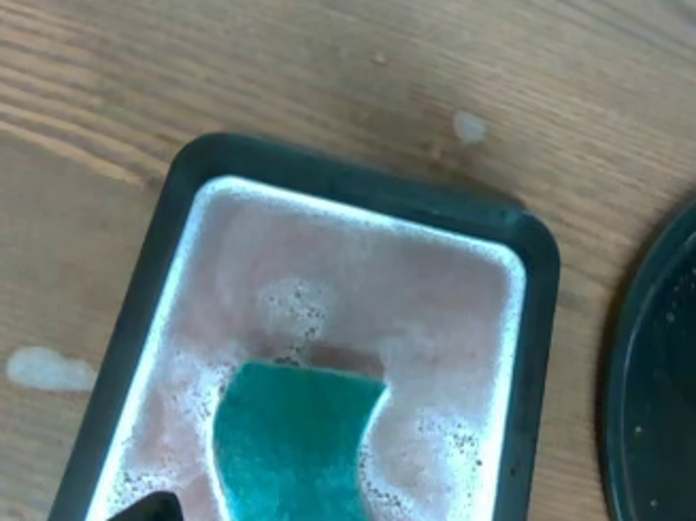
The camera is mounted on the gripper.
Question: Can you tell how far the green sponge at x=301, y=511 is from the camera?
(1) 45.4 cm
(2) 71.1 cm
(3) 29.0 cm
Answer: 3

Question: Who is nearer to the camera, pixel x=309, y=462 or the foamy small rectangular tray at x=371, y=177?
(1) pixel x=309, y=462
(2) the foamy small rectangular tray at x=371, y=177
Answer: 1

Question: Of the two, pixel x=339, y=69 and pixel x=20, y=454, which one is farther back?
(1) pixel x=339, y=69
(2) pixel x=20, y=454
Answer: 1

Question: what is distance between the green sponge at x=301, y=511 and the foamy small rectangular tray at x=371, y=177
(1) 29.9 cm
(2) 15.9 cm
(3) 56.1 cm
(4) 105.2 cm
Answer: 2

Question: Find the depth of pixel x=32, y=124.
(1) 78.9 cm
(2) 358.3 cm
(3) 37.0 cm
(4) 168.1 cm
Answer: 3

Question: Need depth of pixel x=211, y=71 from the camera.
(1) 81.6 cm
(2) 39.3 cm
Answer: 2

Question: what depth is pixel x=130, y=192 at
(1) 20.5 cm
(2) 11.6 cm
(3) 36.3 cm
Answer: 3

